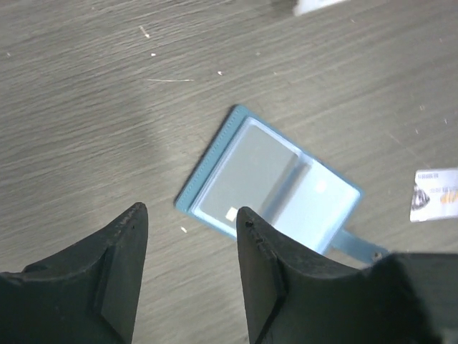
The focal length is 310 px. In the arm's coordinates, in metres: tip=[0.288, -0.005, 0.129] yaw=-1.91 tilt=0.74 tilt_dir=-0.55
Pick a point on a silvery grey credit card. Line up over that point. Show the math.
Silvery grey credit card: at (445, 188)
Where the gripper would land: (167, 173)
Error right in the picture ~ 0.295 m
Error up in the picture ~ -0.023 m
Picture right, in the arm's axes = (cos(yaw), sin(yaw)) = (cos(-1.91), sin(-1.91)) = (-0.333, -0.943)
Picture up, in the arm's axes = (-sin(yaw), cos(yaw)) = (0.943, -0.333)
Move = error right * picture right + error up * picture up = 0.295 * (-0.333, -0.943) + (-0.023) * (0.943, -0.333) = (-0.120, -0.271) m
Target = tip + move = (0.288, -0.005) + (-0.120, -0.271) = (0.168, -0.276) m
Distance to move = sqrt((-0.120)**2 + (-0.271)**2) = 0.296 m
Already lined up (within 0.02 m)? 0.296 >= 0.02, so no
